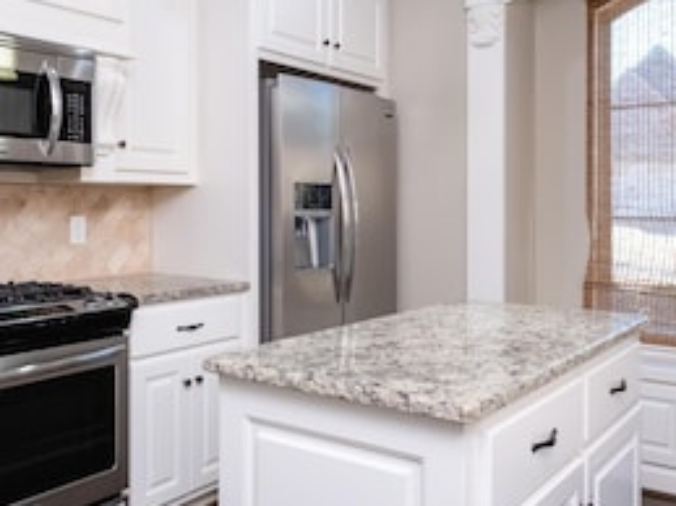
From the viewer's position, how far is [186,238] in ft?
11.3

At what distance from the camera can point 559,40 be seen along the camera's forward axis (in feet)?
12.6

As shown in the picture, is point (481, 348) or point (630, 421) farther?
point (630, 421)

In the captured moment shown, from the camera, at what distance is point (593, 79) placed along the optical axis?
12.2ft

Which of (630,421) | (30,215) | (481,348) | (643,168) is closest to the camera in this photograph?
(481,348)

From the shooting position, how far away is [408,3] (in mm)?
4022

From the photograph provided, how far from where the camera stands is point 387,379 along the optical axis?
1439mm

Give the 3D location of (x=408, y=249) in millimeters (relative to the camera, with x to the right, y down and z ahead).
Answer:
(370, -30, 4078)

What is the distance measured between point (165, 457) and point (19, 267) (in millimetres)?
958

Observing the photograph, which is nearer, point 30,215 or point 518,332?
point 518,332

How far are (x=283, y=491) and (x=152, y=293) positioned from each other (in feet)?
4.69

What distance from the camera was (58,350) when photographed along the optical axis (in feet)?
7.82

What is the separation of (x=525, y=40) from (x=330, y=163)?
1236 mm

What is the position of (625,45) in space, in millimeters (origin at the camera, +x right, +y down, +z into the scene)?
(1368, -999, 3651)

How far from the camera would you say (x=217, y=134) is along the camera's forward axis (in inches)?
129

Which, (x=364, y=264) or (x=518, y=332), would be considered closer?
(x=518, y=332)

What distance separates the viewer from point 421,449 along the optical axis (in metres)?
1.39

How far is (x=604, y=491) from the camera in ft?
6.48

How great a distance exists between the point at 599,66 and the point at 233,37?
178 cm

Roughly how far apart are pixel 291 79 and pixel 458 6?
115 centimetres

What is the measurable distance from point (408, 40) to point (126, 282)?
1969mm

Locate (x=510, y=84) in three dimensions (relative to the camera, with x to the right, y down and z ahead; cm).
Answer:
(82, -81, 364)

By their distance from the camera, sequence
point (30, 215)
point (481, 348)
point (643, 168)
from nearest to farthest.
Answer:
1. point (481, 348)
2. point (30, 215)
3. point (643, 168)
